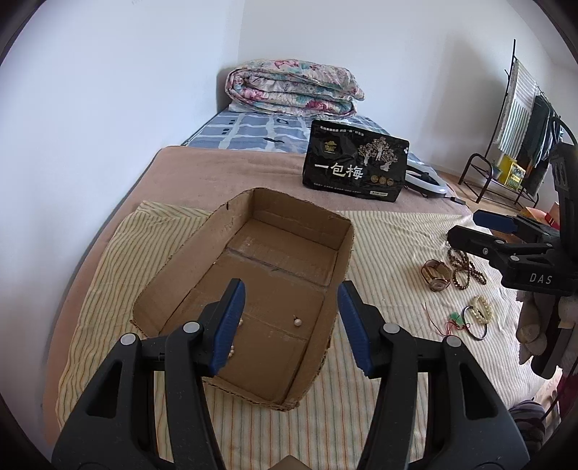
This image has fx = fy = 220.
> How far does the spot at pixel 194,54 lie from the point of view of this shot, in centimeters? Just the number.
56.1
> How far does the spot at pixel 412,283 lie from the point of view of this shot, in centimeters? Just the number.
31.2
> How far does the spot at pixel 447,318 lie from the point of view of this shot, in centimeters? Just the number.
26.4
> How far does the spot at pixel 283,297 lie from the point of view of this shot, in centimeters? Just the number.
26.7
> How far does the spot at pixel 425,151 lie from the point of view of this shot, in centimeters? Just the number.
172.6
